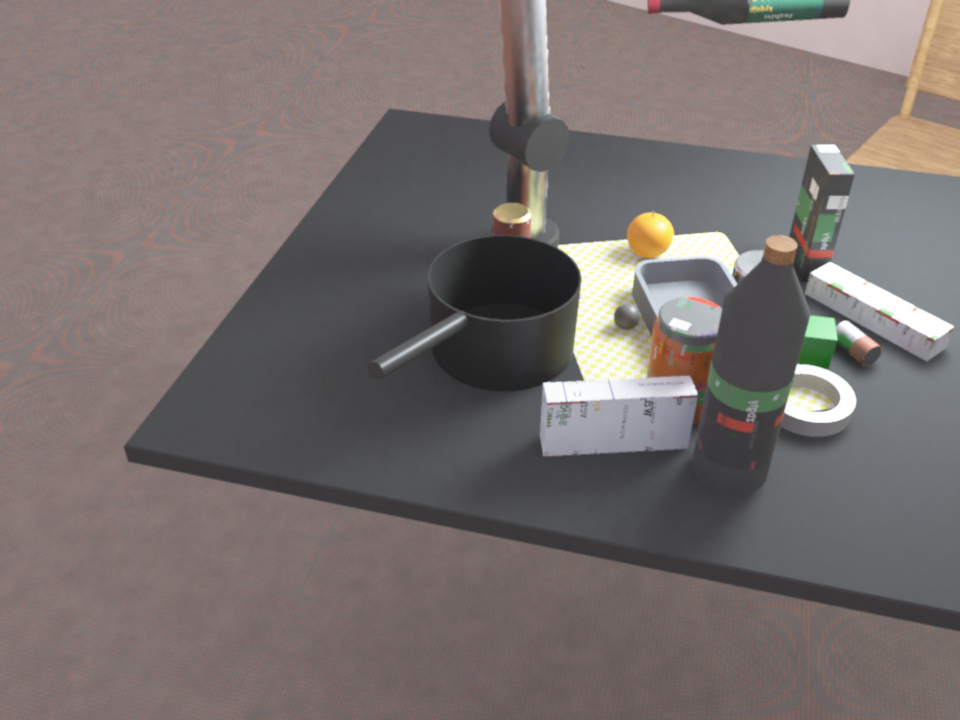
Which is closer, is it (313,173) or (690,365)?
(690,365)

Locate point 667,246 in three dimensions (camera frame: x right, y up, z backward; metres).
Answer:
(0.284, 0.172, -1.488)

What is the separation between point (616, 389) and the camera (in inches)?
44.86

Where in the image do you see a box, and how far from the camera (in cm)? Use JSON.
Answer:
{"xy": [820, 208], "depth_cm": 139.1}

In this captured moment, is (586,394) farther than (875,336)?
No

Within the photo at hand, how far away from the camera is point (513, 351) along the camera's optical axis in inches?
48.21

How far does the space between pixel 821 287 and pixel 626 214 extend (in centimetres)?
35.1

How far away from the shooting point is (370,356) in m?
1.323

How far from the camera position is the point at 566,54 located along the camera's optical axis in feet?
14.244

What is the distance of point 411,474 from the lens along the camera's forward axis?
45.31 inches

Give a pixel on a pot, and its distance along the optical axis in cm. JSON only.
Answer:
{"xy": [498, 293], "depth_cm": 140.3}

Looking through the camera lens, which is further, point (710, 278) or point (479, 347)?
point (710, 278)

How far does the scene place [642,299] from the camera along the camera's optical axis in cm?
138.7

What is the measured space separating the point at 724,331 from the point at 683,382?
14.1 centimetres

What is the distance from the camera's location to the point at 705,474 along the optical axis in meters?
1.134

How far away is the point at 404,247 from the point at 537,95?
33.2 centimetres

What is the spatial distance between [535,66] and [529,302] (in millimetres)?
323

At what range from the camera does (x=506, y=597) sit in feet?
6.700

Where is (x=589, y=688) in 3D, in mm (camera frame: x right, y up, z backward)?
(209, -628, -1877)
